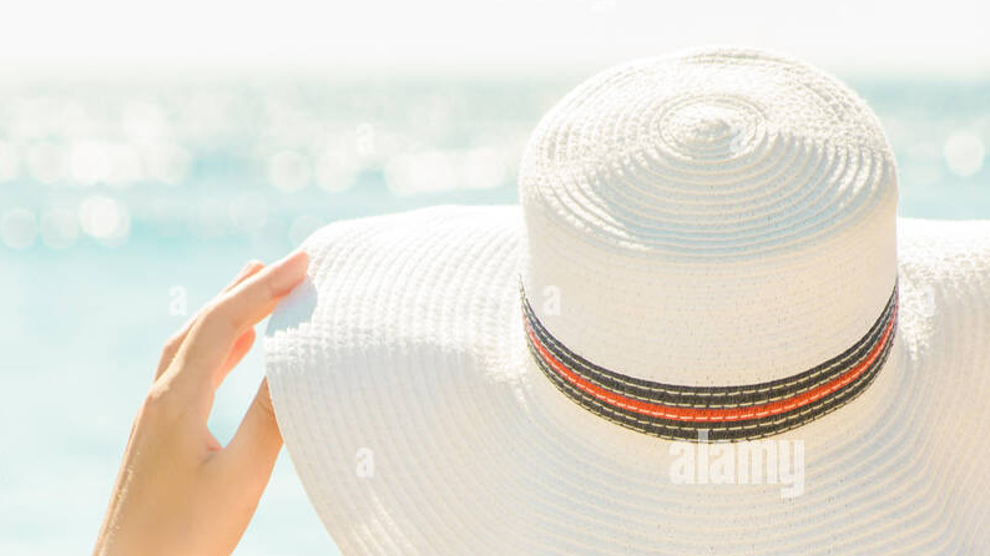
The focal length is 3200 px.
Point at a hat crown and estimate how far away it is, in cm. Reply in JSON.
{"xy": [710, 217], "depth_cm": 145.8}
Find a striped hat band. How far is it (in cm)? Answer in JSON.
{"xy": [712, 400], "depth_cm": 145.2}
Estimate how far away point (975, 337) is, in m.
1.559
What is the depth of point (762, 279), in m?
1.445
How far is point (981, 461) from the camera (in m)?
1.521
